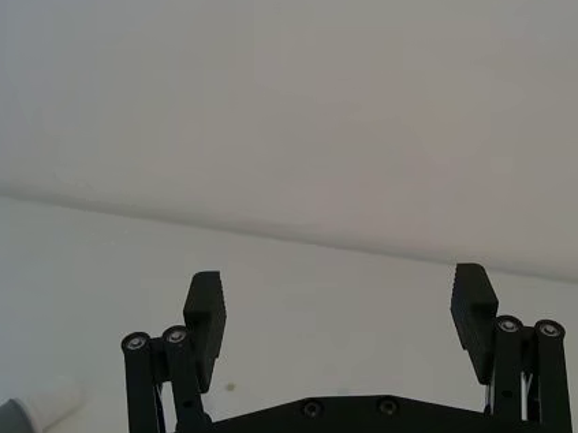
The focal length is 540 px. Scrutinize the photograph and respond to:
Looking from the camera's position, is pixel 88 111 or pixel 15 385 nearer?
pixel 15 385

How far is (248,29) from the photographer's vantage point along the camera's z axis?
390 millimetres

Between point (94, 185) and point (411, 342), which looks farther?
point (94, 185)

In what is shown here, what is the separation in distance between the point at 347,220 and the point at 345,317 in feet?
0.338

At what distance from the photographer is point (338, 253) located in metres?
0.437

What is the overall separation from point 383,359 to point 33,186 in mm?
378

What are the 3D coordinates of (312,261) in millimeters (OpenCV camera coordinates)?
(19, 36, 426)

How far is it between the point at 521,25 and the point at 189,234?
0.976ft

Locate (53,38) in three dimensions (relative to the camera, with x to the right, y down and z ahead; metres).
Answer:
(-0.189, -0.143, 0.443)

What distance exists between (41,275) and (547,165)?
378mm

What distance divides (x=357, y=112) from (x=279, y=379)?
7.83 inches

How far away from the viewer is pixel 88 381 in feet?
1.047

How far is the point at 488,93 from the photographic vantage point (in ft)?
1.193

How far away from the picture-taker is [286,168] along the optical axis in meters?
0.441

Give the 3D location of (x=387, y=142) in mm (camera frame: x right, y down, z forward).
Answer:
(75, -56, 404)

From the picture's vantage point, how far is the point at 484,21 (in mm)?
342

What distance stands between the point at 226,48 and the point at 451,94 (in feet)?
0.551

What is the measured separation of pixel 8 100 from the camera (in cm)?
48.6

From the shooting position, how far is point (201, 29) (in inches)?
15.77

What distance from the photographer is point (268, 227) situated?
0.471 metres
